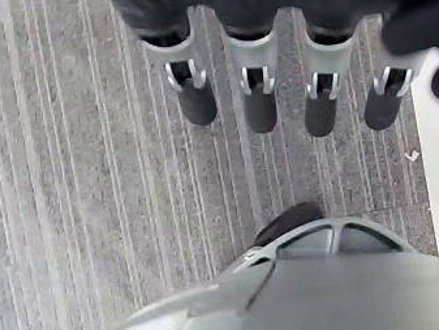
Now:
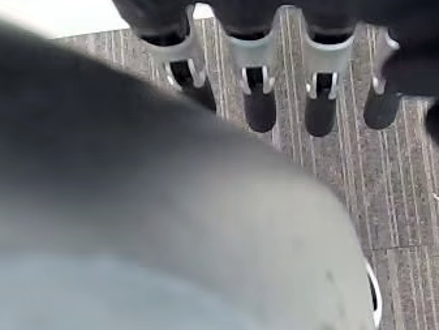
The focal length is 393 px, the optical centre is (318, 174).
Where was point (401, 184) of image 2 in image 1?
[373, 145]
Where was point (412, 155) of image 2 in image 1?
hidden
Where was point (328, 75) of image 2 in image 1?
on the gripper
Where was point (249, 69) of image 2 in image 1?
on the gripper
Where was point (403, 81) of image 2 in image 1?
on the gripper
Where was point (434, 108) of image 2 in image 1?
on the gripper
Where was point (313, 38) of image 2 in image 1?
on the gripper
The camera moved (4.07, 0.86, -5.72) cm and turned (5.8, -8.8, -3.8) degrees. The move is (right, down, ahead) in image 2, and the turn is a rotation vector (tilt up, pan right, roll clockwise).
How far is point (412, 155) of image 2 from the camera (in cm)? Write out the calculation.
Match in image 1: hidden, so can't triangulate
Depth by eye ~ 65.7 cm
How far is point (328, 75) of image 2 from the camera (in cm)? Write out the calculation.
Match in image 1: it moves with the camera, so can't triangulate
Depth by eye ~ 16.6 cm
